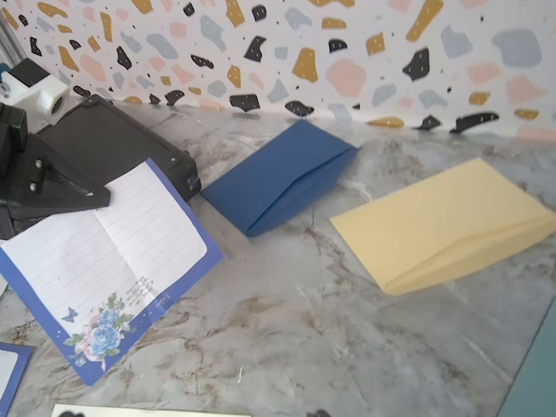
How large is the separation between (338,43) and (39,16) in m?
0.566

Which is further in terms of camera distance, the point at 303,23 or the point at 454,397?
the point at 303,23

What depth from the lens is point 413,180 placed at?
0.508m

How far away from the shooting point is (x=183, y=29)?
0.554 meters

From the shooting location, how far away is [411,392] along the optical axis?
0.340 m

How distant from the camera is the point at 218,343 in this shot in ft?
1.177

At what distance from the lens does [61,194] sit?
0.793 feet

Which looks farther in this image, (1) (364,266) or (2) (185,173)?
(2) (185,173)

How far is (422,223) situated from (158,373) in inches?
14.06

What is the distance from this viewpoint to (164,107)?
0.662 meters

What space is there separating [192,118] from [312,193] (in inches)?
11.48

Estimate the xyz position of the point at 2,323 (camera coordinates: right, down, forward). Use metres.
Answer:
(-0.367, 0.142, 0.360)

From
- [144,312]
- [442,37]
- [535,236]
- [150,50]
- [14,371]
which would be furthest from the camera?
[150,50]

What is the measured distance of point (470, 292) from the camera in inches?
16.00

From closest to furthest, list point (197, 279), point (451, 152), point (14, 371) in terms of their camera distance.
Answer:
point (197, 279) < point (14, 371) < point (451, 152)

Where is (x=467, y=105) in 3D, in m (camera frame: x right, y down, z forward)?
(0.253, -0.132, 0.561)

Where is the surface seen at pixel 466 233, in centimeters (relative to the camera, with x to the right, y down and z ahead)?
(20.9, 3.0, 45.0)

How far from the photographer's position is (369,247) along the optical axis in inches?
17.30

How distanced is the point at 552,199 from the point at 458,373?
250 millimetres

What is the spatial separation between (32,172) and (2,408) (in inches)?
10.83

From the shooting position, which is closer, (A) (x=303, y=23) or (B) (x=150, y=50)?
(A) (x=303, y=23)

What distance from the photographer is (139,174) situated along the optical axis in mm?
297

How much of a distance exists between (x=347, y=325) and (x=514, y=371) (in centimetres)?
14.3
